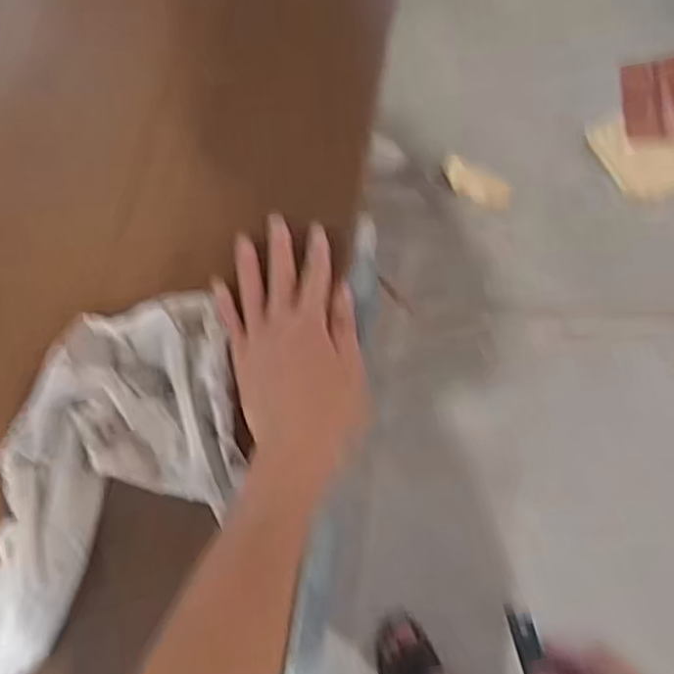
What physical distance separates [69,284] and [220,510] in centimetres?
23.7

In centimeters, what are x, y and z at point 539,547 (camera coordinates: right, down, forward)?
(40.4, 39.7, 136.5)

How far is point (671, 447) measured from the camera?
138.2 centimetres

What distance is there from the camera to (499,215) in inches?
56.89

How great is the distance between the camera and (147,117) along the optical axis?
2.007 ft

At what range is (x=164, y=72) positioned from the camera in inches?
24.61

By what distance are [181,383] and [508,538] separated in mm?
996

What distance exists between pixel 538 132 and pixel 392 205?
1.225 feet

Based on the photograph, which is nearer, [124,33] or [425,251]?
[124,33]

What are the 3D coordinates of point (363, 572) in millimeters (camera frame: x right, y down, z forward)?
(57, 421, 1319)

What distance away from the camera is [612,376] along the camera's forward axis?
141.4cm

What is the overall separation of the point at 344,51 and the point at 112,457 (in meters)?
0.39

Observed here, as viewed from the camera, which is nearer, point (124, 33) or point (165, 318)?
point (165, 318)

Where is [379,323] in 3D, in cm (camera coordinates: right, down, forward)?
(9.3, -3.9, 137.7)

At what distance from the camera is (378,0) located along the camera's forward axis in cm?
60.1

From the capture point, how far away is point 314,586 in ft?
4.22

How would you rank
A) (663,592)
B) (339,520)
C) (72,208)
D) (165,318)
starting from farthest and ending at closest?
(663,592) > (339,520) > (72,208) > (165,318)

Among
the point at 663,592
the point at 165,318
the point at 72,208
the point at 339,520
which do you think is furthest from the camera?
the point at 663,592

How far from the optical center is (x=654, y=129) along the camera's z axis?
1.42 metres

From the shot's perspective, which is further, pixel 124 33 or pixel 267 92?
pixel 124 33

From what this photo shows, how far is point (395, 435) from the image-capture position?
1.38 m

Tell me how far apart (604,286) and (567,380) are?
8.78 inches

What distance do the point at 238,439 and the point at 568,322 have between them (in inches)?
43.28
